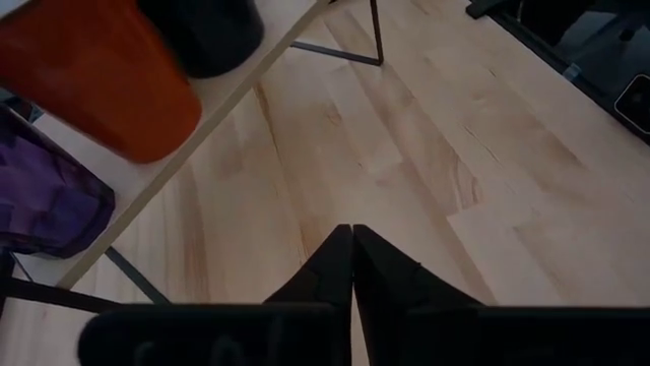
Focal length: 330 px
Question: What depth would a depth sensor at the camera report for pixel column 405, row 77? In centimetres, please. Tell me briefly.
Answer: Depth: 42.5 centimeters.

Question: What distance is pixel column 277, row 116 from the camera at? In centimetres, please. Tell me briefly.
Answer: Estimated at 44.9 centimeters.

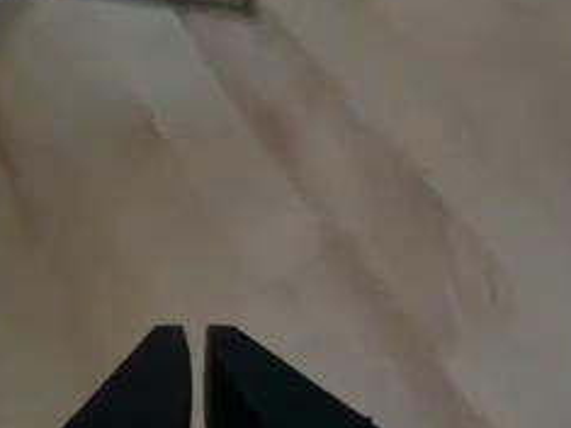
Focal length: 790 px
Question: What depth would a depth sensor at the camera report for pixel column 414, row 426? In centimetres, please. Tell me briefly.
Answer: Depth: 32.0 centimeters.

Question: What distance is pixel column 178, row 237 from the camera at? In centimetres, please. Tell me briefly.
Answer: Estimated at 39.4 centimeters.

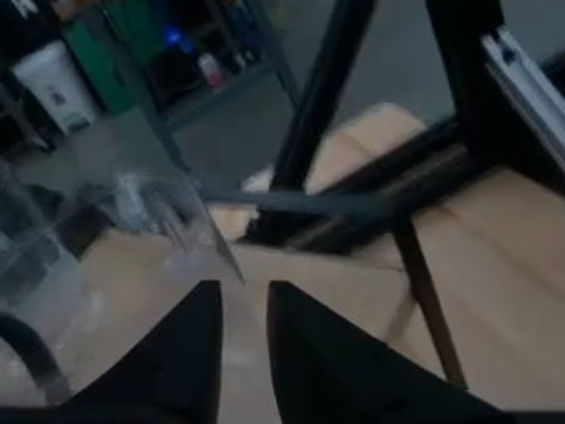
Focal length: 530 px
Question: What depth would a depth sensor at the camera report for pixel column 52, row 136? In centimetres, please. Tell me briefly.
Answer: Depth: 381.1 centimeters.

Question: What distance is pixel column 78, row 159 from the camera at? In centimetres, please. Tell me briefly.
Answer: Estimated at 334.3 centimeters.

